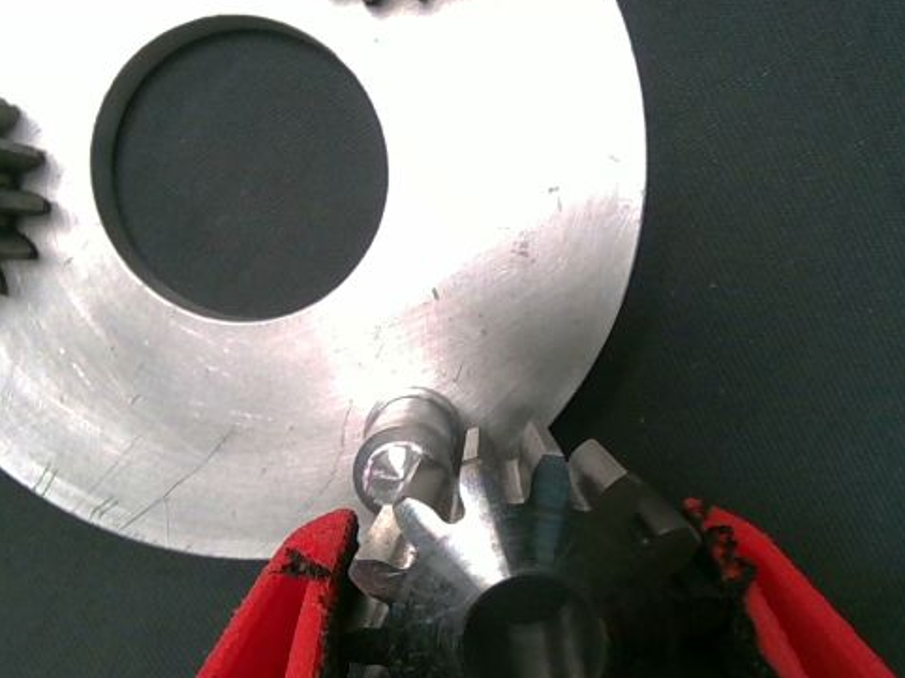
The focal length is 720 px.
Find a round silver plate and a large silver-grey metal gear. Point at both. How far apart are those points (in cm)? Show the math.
Round silver plate: pixel (188, 431), depth ≈ 12.8 cm
Large silver-grey metal gear: pixel (517, 630), depth ≈ 7.6 cm
Offset in the image plane ≈ 5.6 cm
Depth offset = 12.8 - 7.6 = 5.2 cm
Straight-line distance = √(offset in the image plane² + depth offset²) = √(5.6² + 5.2²) = 7.6 cm
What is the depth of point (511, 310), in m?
0.125
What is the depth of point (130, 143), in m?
0.128
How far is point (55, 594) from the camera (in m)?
0.138
